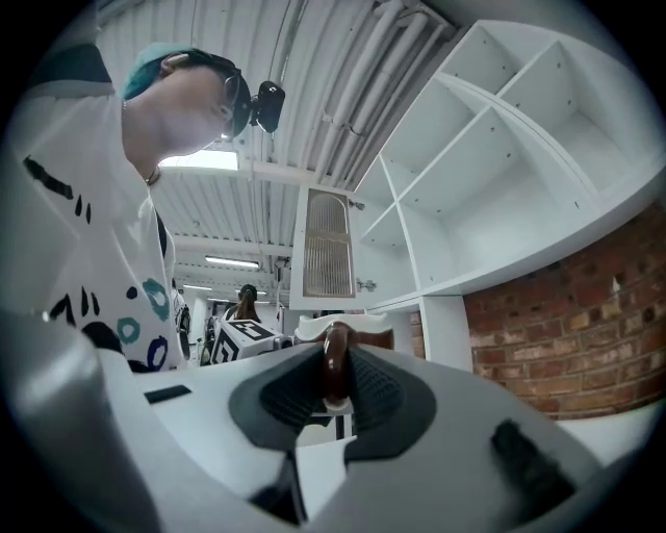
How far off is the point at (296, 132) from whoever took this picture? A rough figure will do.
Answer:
Somewhere near 1.33 metres.
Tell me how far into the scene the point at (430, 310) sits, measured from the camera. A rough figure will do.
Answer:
The camera is 0.37 metres from the point at (430, 310).
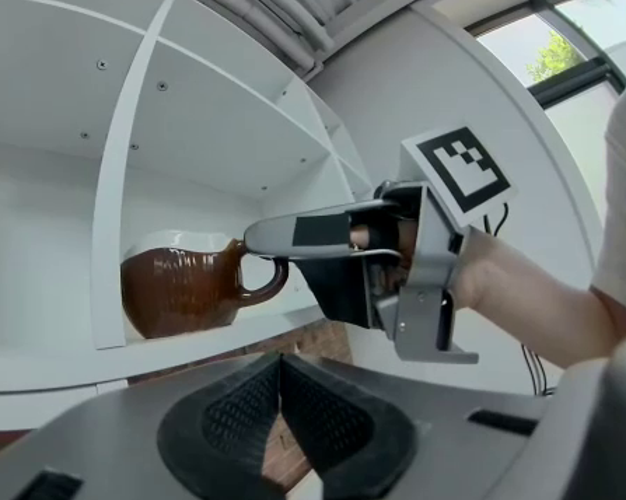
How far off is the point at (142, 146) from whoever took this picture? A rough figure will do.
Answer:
Somewhere near 0.26 metres.
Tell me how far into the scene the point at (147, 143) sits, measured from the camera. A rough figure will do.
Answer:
The camera is 0.26 metres from the point at (147, 143).
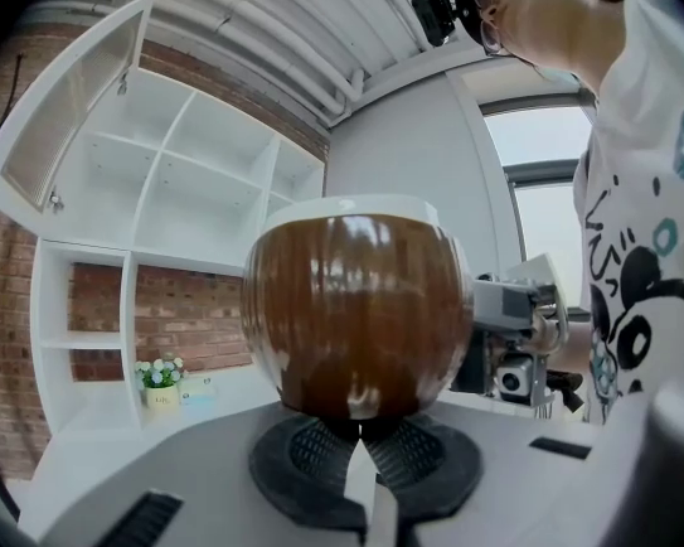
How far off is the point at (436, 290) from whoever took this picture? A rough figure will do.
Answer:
Somewhere near 0.06 metres.
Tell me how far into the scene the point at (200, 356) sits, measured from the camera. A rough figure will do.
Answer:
The camera is 0.72 metres from the point at (200, 356).
